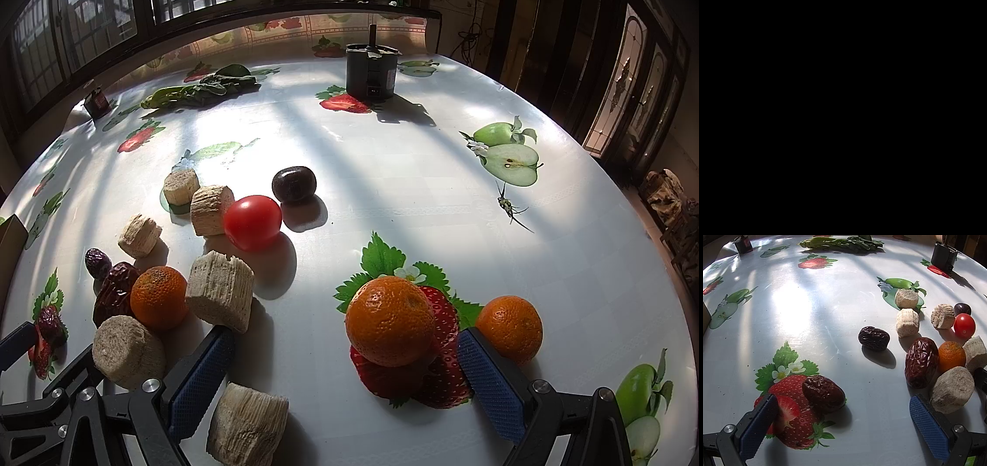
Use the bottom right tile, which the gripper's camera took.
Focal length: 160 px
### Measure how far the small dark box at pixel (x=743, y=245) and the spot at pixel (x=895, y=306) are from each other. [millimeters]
548

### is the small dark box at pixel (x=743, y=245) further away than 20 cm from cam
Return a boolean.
true

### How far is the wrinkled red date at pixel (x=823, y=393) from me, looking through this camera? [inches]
3.8

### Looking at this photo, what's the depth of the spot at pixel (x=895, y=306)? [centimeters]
17.4

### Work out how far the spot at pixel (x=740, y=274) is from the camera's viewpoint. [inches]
9.9

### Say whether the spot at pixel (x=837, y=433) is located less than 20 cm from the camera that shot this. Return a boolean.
true

